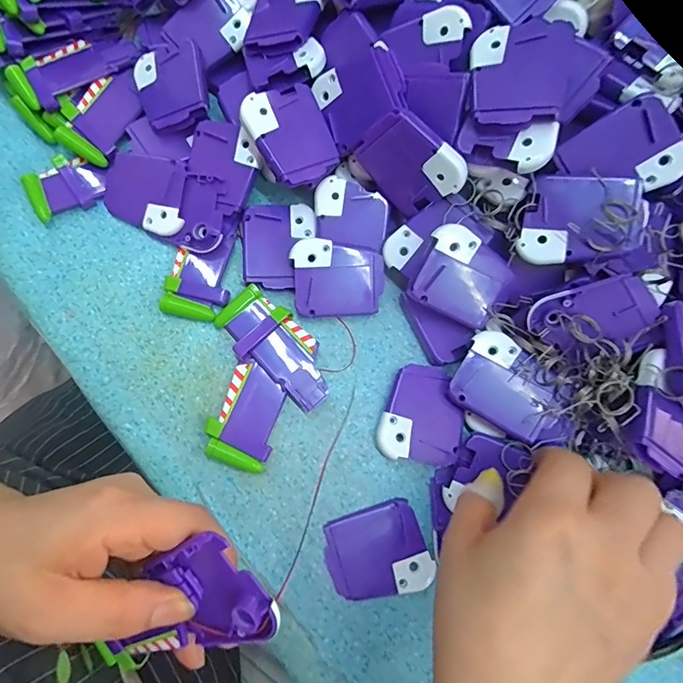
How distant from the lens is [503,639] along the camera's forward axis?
19.3cm

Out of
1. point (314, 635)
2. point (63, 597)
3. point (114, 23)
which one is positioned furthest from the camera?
point (114, 23)

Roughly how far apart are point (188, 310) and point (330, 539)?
17.5 centimetres

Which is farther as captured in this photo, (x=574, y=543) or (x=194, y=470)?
(x=194, y=470)

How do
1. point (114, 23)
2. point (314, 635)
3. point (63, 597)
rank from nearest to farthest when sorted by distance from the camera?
point (63, 597)
point (314, 635)
point (114, 23)

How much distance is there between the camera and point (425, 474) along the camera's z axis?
0.30 m

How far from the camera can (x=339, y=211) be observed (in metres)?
0.31

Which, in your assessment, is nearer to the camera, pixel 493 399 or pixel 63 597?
pixel 63 597

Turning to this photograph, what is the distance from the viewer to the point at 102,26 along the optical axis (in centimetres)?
31.0

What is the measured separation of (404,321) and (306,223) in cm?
9.9

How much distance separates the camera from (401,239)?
30.4cm

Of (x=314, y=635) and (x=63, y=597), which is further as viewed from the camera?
(x=314, y=635)

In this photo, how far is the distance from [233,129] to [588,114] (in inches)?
8.77

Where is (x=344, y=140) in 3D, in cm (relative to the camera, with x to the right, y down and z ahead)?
(0.1, -13.4, 29.5)

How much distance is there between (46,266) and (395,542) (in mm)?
299

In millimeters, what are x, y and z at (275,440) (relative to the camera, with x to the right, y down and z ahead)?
(-45, 65, 296)

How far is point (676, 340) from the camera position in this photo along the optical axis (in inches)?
10.39

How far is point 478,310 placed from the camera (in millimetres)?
300

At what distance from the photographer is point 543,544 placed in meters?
0.20

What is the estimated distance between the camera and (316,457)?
0.30m

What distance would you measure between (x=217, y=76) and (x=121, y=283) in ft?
0.56

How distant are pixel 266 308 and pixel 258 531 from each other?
0.14 m

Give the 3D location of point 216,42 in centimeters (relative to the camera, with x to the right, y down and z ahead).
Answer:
(-9.2, -21.9, 31.0)
